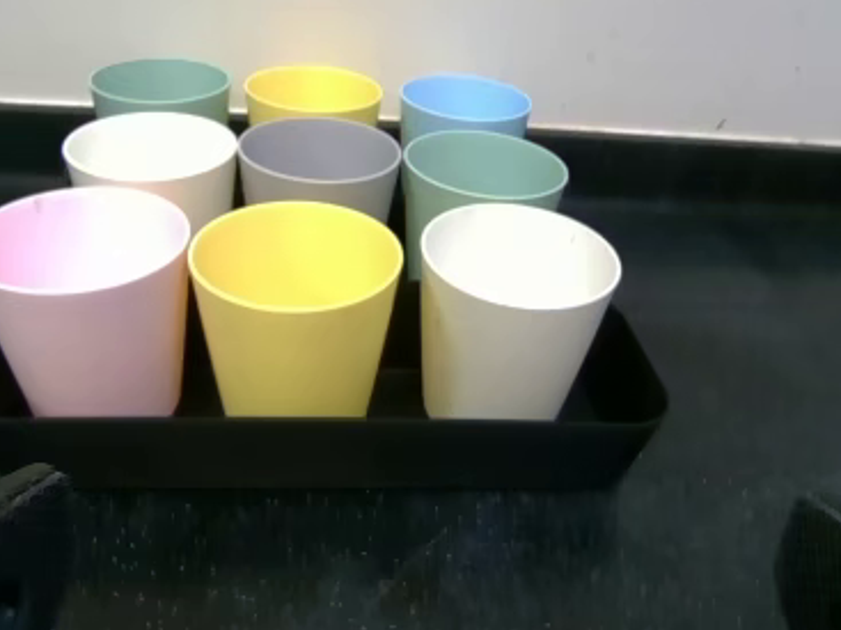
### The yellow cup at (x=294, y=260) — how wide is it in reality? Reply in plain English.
Measured across, the yellow cup at (x=294, y=260) comes to 6.4 centimeters.

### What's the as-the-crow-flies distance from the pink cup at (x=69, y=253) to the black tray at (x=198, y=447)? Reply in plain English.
Measured point to point, the pink cup at (x=69, y=253) and the black tray at (x=198, y=447) are 9.2 centimeters apart.

